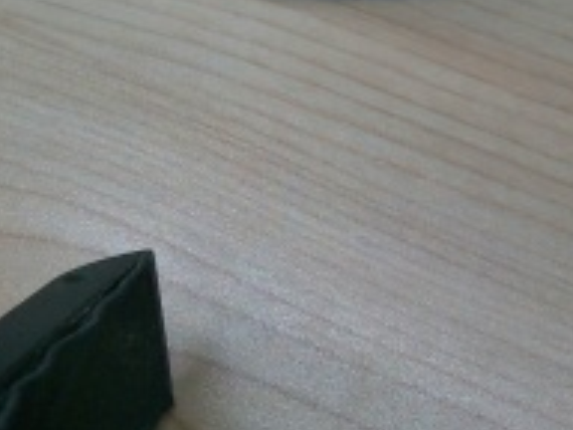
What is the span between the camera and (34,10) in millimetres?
144

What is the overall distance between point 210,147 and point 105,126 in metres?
0.020

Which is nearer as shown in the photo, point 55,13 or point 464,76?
point 464,76

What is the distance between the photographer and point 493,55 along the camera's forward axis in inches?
4.67

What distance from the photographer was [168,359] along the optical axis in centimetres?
9.7

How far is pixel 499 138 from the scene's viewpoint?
11.0 centimetres

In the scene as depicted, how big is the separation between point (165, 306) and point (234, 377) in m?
0.016

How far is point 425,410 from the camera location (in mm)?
91

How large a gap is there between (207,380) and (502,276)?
48 mm

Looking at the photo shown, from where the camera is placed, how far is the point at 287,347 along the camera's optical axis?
0.100 m

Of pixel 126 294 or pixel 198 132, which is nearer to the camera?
pixel 126 294

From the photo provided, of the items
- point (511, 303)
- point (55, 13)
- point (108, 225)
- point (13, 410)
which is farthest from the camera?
point (55, 13)

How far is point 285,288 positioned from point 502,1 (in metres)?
0.072

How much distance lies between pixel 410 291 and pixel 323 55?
5.1 cm

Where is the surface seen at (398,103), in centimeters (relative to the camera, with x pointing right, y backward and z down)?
(2.1, -11.7, -2.0)

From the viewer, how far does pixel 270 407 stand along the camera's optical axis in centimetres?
9.6

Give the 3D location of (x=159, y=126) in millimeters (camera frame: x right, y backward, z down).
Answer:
(-22, -124, -16)

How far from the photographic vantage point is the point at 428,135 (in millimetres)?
113

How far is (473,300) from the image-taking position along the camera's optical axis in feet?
0.319

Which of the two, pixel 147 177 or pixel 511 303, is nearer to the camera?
pixel 511 303

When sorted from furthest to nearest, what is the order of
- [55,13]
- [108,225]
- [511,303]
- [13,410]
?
[55,13] > [108,225] > [511,303] > [13,410]

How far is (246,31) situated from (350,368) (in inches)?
2.79

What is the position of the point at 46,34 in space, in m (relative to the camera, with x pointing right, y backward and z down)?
(-0.046, -0.140, -0.035)
